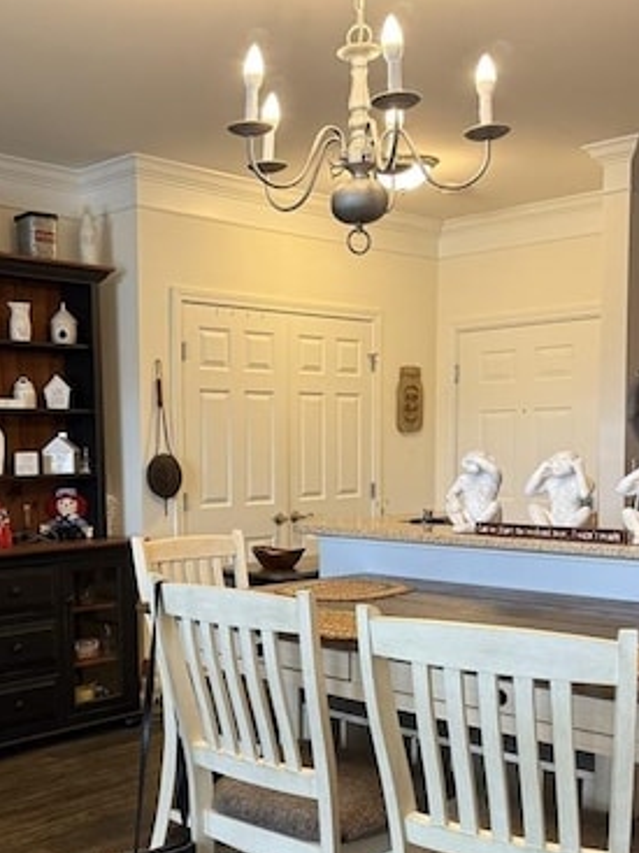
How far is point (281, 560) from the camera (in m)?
4.426
